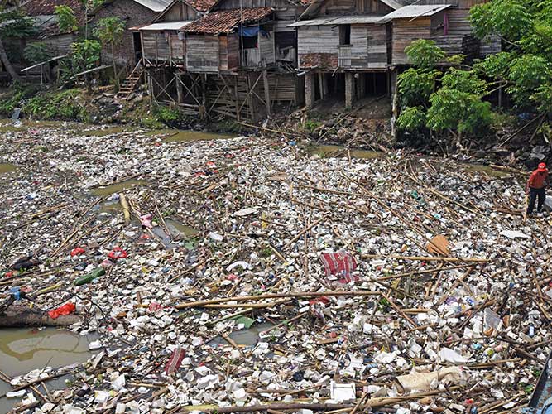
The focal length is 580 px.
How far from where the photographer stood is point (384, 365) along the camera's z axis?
7281 millimetres

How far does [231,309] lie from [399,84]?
10224 millimetres

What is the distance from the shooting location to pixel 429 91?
1611cm

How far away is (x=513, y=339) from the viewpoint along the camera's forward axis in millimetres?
7520

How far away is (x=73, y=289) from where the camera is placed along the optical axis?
974 centimetres

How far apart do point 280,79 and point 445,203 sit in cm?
1055

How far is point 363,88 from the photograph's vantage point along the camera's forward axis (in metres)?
20.3

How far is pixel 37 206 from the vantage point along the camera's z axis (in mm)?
13853

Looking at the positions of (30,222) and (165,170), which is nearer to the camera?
(30,222)

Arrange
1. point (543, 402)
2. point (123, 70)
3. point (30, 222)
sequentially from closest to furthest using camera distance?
point (543, 402) < point (30, 222) < point (123, 70)

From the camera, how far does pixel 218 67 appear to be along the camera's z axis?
67.3ft

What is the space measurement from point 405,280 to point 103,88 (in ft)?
68.2

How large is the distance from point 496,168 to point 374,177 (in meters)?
3.33

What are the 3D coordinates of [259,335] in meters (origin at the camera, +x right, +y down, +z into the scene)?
(-0.24, 1.84, 8.25)

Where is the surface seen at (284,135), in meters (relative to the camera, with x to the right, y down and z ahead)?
(0.28, -2.38, 19.22)

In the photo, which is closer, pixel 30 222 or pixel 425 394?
pixel 425 394

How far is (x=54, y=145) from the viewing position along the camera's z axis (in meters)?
20.2

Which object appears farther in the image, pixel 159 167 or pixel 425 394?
pixel 159 167

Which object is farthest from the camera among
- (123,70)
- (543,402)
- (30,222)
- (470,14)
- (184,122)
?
(123,70)

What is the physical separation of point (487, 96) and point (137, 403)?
46.3 ft

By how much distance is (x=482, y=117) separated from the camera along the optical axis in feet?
48.2

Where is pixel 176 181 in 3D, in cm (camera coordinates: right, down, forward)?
(-253, -64, 1476)

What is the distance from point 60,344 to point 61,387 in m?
1.17
